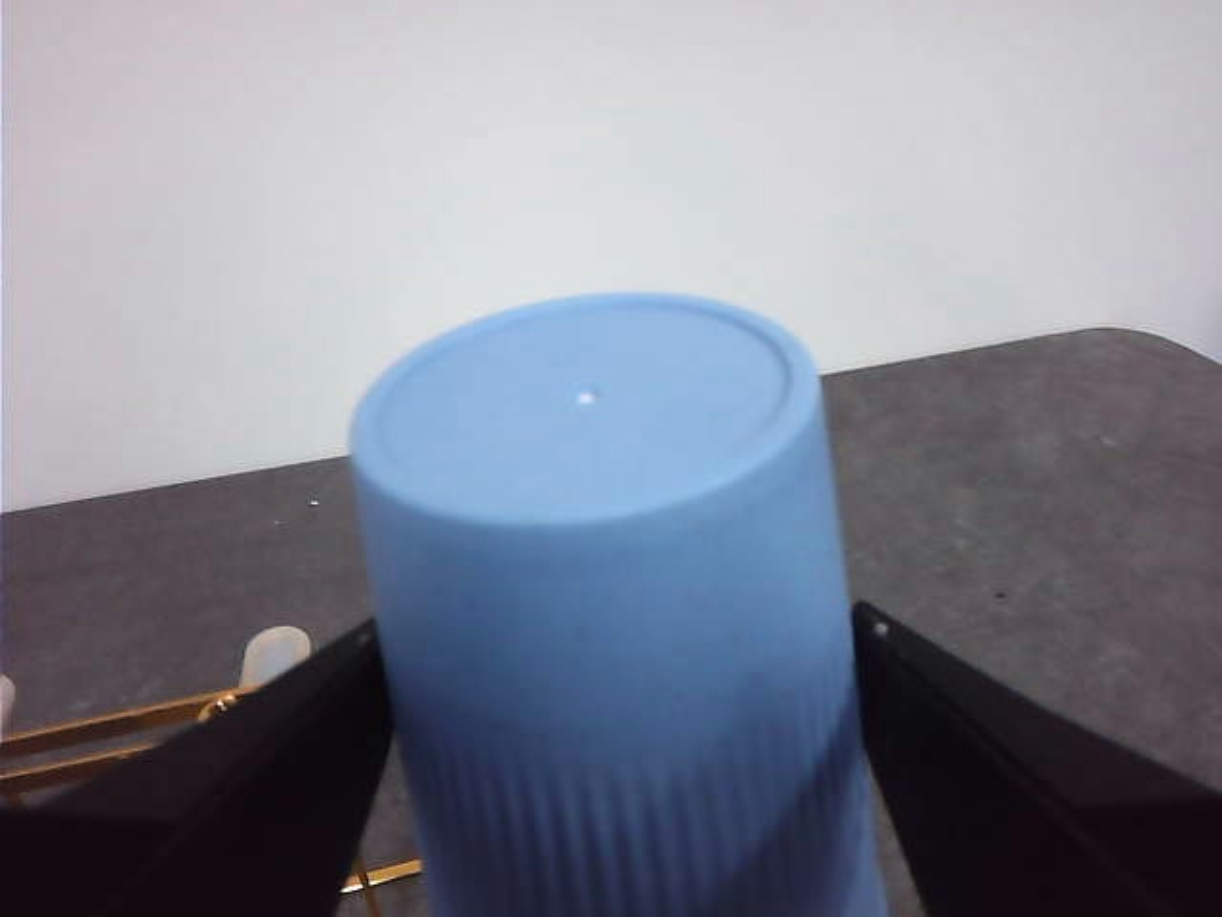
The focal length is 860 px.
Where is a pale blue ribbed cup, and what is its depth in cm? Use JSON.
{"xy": [596, 491], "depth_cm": 9.0}
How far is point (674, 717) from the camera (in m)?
0.094
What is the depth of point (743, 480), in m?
0.091
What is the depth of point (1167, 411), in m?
0.717
